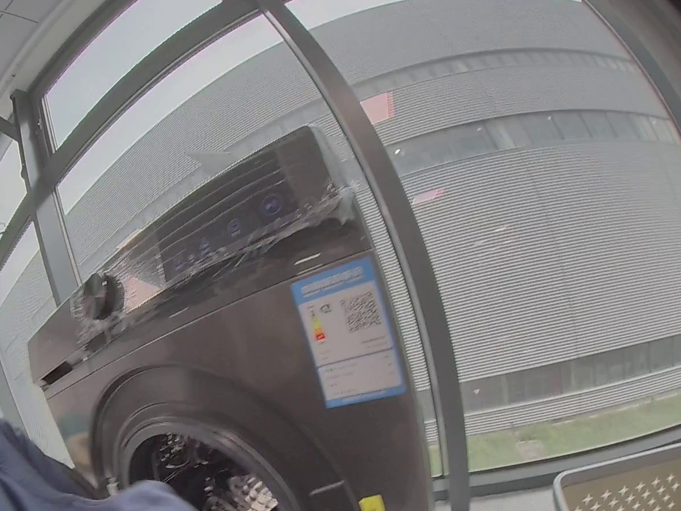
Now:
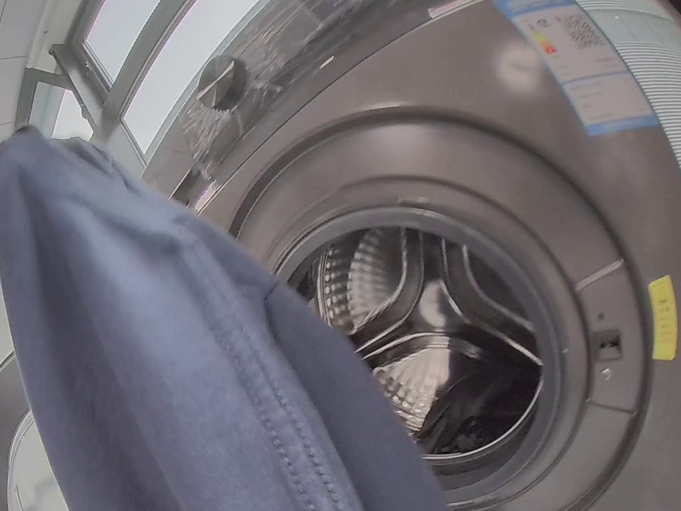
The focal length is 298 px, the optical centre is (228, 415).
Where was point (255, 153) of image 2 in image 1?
[116, 361]
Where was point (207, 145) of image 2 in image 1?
[87, 339]
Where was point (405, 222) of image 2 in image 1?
[202, 439]
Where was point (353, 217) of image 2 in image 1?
[175, 425]
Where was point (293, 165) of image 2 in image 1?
[140, 378]
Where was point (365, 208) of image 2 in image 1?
[180, 423]
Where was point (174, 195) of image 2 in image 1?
[62, 364]
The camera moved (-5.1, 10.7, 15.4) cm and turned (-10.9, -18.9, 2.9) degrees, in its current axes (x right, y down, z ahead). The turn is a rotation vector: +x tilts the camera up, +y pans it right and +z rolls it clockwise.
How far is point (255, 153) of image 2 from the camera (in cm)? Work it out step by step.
In image 1: (116, 361)
Lens distortion: too large to triangulate
Depth ≈ 22.3 cm
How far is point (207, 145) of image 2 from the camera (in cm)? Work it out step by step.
In image 1: (87, 339)
Lens distortion: too large to triangulate
Depth ≈ 23.9 cm
